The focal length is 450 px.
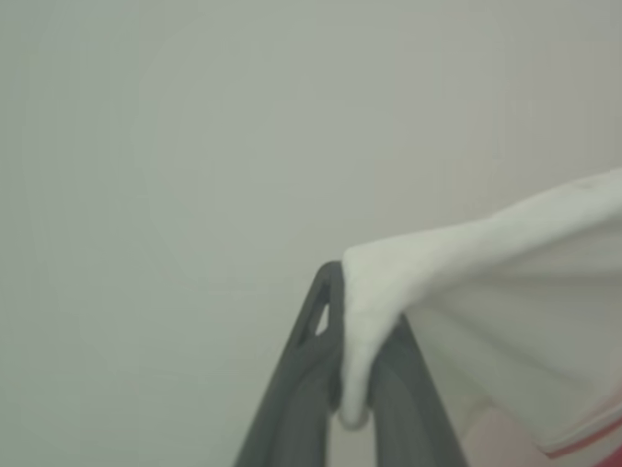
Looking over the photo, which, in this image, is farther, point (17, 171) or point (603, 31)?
point (17, 171)

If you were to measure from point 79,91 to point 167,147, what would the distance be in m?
0.061

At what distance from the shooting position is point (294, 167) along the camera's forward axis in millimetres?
282

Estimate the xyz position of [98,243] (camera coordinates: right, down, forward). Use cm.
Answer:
(-13.4, 0.7, 30.4)

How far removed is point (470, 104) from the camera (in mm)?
264

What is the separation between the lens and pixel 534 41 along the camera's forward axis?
254mm

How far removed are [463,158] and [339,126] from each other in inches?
3.11

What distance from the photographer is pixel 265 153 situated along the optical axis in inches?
11.14

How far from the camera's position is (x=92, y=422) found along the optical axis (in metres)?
0.339

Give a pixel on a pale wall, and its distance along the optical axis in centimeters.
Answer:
(61, 155), 29.7 centimeters

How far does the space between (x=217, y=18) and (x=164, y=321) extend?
19.2cm

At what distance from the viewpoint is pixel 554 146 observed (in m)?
0.262

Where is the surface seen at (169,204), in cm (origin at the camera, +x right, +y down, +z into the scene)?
(-8.8, -1.7, 29.5)

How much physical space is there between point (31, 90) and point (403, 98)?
225 millimetres

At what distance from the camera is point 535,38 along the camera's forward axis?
0.832 ft

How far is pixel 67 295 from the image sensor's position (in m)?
0.313

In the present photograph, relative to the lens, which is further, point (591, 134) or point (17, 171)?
point (17, 171)
